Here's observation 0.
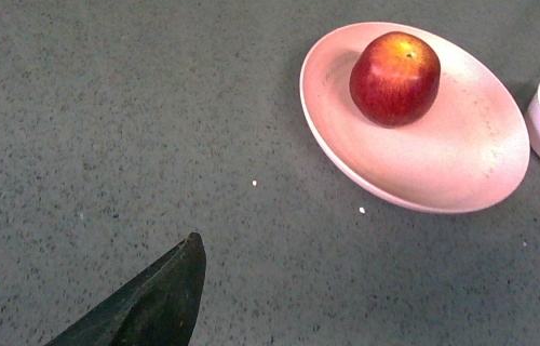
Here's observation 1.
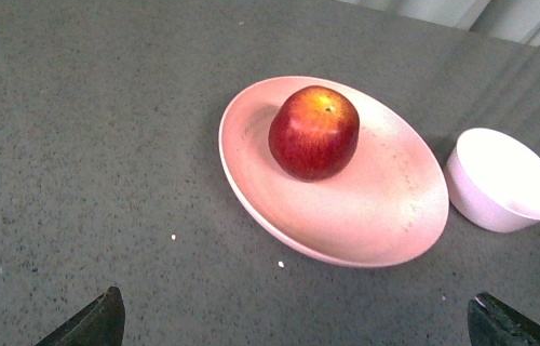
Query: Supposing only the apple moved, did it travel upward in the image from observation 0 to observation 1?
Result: no
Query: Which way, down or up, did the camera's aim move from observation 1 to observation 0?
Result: down
